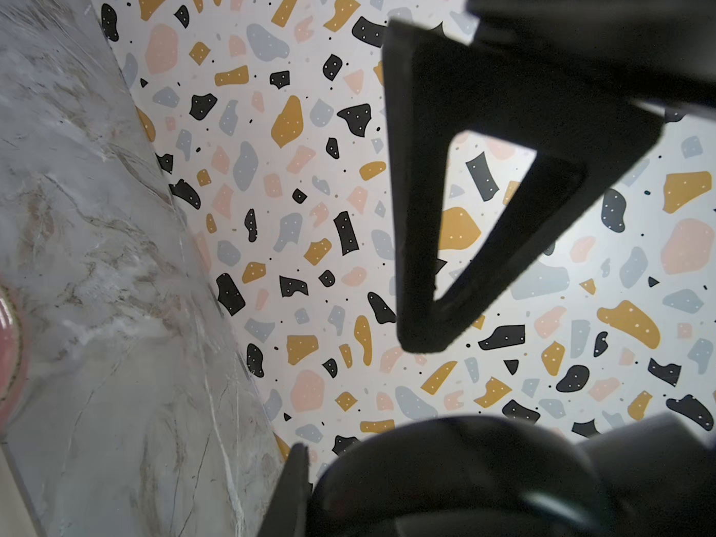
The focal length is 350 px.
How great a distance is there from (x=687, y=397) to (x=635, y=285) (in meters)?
0.14

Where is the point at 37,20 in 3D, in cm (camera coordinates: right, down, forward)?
(-34.0, -24.6, 33.5)

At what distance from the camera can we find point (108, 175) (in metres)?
0.35

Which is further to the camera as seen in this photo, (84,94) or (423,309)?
(84,94)

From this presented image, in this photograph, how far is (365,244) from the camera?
47.3 cm

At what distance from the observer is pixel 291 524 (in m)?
0.07

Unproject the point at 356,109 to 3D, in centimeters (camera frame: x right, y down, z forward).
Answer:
(-0.4, -19.3, 44.8)

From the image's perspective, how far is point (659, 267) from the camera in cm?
44.7

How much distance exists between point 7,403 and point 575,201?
189mm

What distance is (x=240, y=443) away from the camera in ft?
1.34

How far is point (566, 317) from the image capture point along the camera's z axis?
464 mm

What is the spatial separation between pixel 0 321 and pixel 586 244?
1.736 ft

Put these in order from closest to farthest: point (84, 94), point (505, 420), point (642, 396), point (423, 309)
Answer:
point (505, 420) < point (423, 309) < point (84, 94) < point (642, 396)

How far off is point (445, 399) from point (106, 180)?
487 mm

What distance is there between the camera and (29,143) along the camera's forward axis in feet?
0.91

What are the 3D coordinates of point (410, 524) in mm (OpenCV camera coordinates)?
(11, 55, 81)

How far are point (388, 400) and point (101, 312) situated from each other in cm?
36.8

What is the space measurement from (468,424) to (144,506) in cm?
31.9

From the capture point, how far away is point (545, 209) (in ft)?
0.30

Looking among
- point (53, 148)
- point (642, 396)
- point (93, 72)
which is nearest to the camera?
point (53, 148)

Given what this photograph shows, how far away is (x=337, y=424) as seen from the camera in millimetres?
511

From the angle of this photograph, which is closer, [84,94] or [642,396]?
[84,94]
